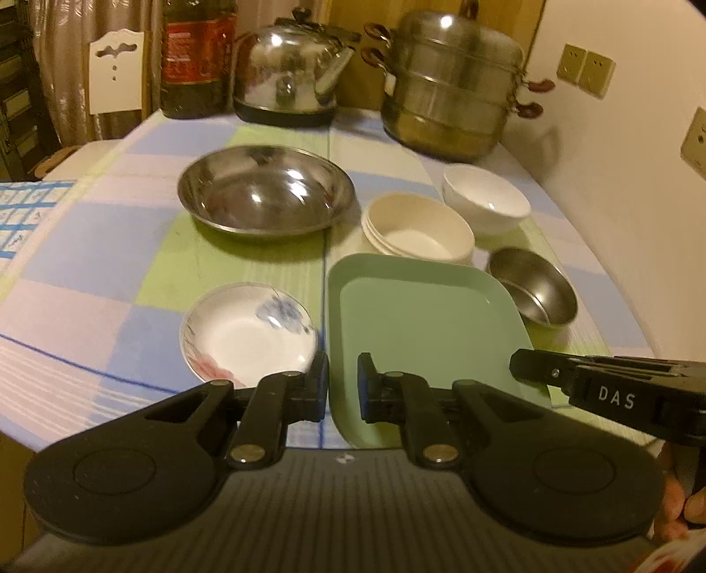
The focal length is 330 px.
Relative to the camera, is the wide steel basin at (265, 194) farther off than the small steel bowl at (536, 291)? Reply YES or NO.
YES.

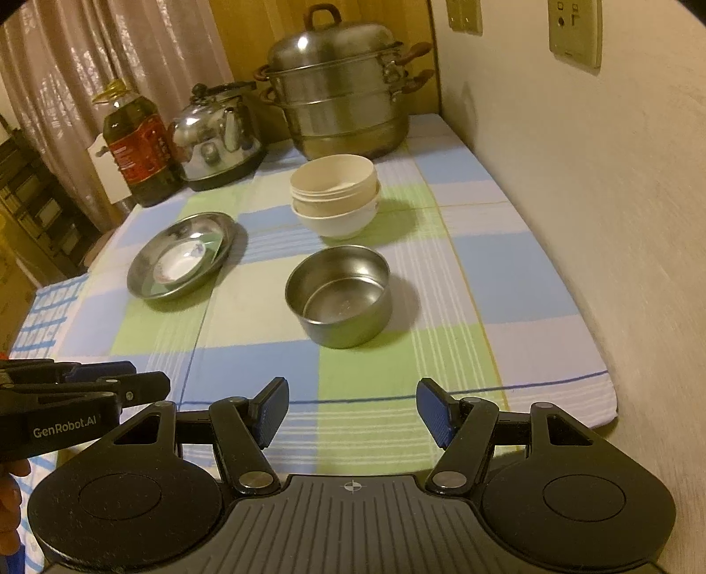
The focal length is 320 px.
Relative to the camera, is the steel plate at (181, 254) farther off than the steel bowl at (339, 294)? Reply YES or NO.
YES.

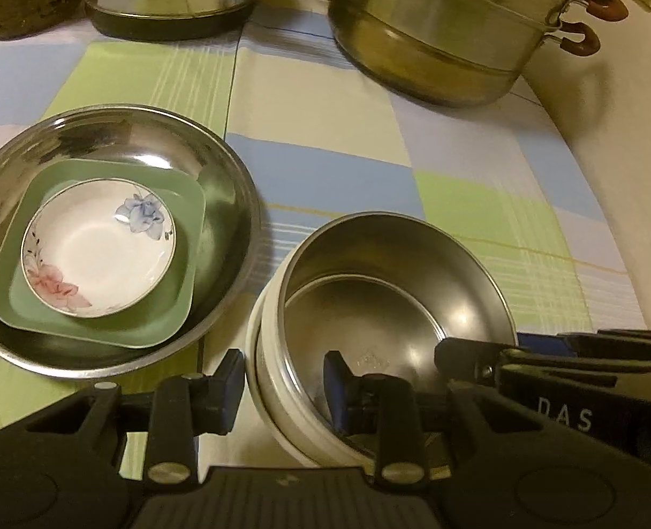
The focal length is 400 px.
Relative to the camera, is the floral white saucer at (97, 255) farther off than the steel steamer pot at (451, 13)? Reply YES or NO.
NO.

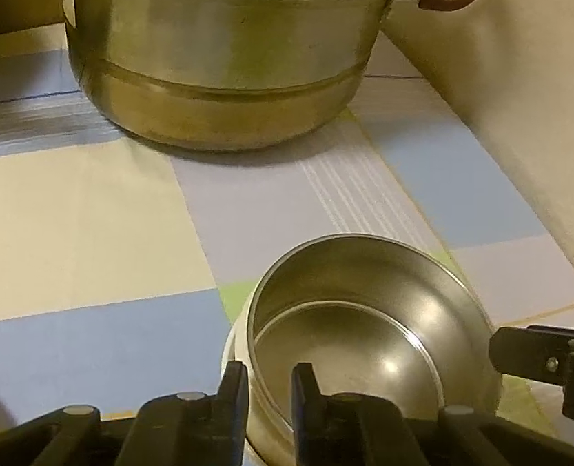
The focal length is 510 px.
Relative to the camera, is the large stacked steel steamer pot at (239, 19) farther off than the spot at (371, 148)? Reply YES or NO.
NO.

